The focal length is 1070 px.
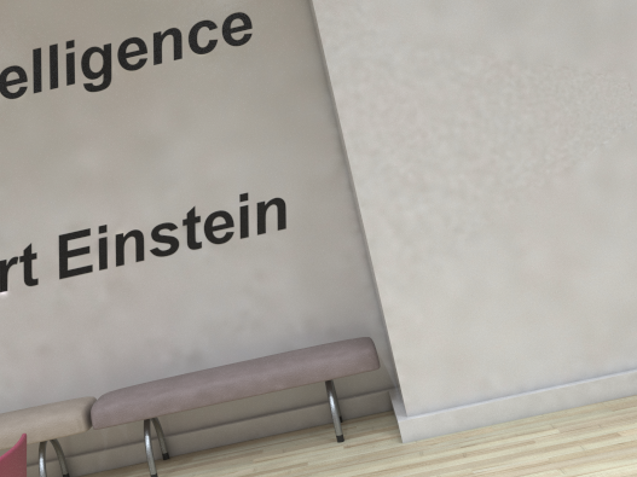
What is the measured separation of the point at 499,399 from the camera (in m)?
6.32

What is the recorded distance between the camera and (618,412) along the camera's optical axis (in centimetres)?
601

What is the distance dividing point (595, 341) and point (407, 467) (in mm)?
1378

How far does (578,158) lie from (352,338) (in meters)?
1.84

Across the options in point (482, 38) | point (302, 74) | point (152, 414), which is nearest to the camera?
point (482, 38)

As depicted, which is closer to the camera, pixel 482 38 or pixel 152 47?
pixel 482 38

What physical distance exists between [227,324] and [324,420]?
0.90 metres

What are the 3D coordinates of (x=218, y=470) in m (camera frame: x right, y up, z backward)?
(-0.61, -1.41, -6.59)

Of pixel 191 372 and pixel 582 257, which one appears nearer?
pixel 582 257

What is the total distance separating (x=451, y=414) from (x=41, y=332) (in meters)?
2.80

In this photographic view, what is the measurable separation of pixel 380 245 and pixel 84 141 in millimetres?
2204

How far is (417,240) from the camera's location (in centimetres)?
629

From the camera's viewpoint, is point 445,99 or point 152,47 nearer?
point 445,99

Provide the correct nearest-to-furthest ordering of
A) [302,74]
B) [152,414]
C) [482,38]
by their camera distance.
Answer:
1. [482,38]
2. [152,414]
3. [302,74]

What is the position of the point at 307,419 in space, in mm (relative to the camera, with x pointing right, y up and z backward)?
(-76, -1192, -7163)

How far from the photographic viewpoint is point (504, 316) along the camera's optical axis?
632 cm

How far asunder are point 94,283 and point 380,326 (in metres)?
1.93

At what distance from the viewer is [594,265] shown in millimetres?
6295

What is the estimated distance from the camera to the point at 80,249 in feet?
23.4

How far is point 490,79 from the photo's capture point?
6221 mm

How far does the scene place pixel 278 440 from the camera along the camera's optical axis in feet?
23.0

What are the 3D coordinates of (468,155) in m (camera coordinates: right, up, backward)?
(0.87, 0.49, -6.25)

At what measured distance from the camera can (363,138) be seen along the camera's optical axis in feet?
20.5
